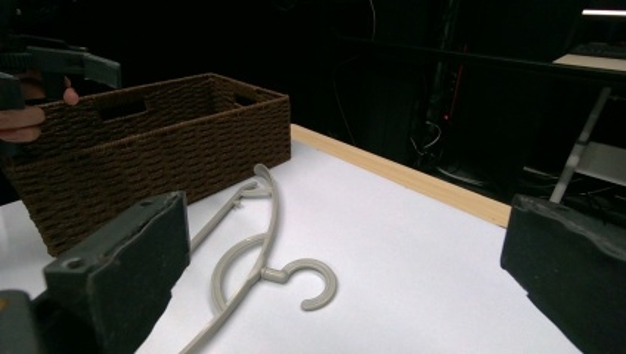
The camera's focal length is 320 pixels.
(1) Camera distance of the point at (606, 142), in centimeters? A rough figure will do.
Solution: Somewhere near 151 cm.
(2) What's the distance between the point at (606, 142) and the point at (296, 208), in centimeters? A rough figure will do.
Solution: Just about 176 cm.
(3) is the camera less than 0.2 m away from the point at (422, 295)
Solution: no
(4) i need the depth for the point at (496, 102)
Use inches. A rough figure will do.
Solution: Depth: 62 in.
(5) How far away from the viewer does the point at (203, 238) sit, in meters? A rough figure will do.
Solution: It's roughly 0.42 m from the lens.
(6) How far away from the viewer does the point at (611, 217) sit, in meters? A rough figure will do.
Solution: Looks like 1.64 m.
